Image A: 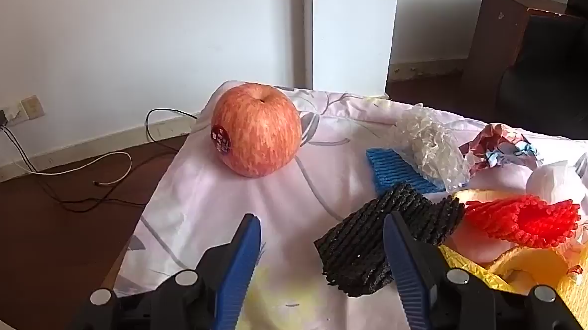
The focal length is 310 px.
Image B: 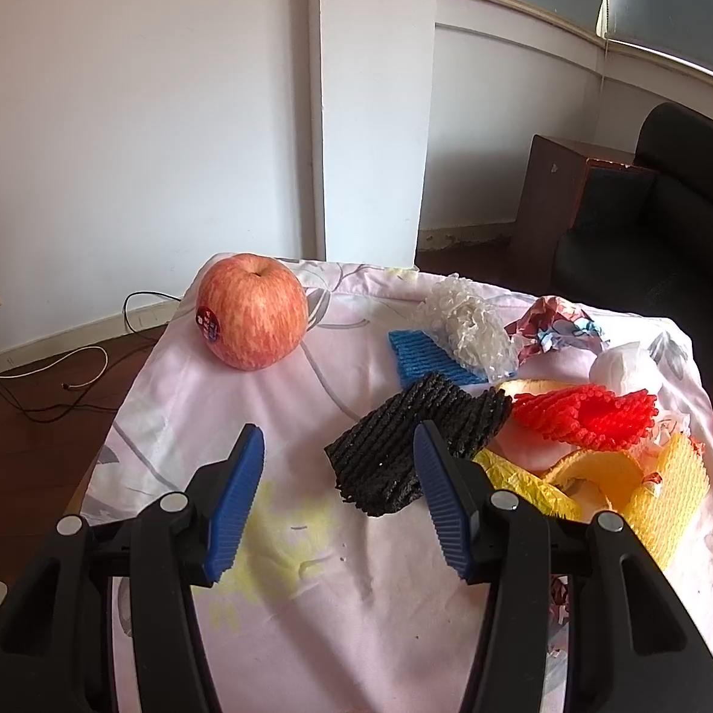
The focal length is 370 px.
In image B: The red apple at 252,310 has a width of 0.077 m.
